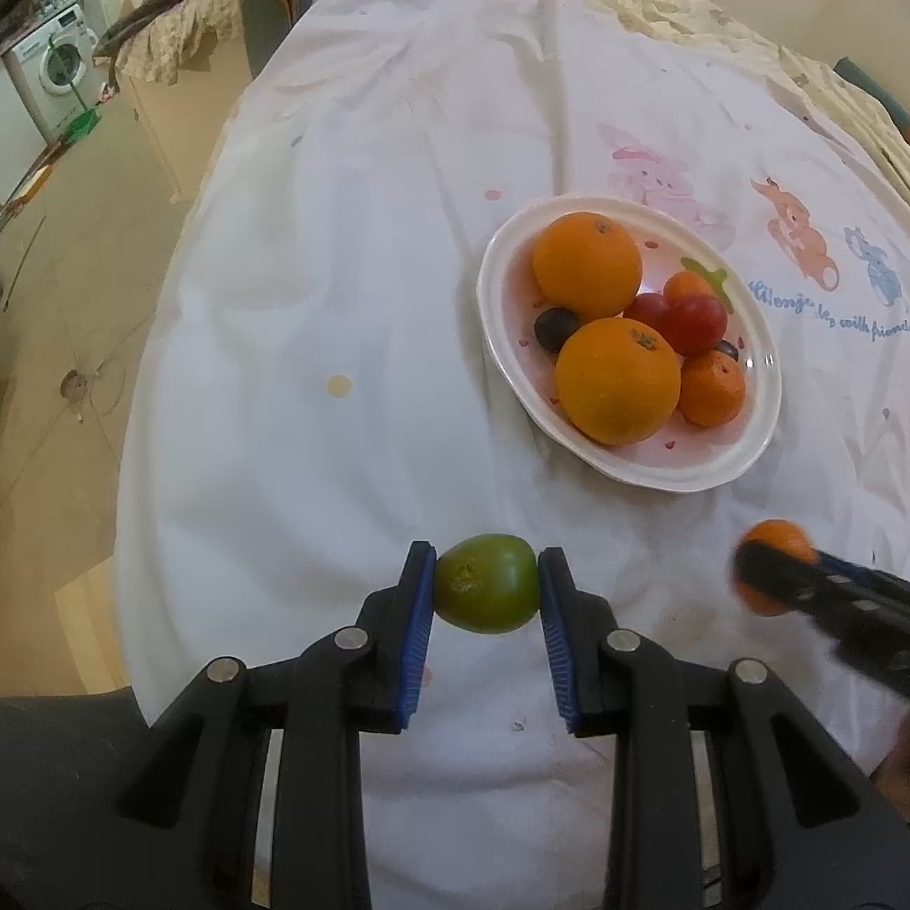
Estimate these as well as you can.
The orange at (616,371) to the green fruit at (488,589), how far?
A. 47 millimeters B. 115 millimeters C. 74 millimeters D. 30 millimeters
B
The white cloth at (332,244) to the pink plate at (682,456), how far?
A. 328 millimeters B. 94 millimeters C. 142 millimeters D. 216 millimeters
D
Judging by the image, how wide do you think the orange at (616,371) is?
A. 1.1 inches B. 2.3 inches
B
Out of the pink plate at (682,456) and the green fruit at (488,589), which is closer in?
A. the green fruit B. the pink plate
A
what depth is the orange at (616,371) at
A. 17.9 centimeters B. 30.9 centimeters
A
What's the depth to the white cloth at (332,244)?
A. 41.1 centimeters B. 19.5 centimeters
B
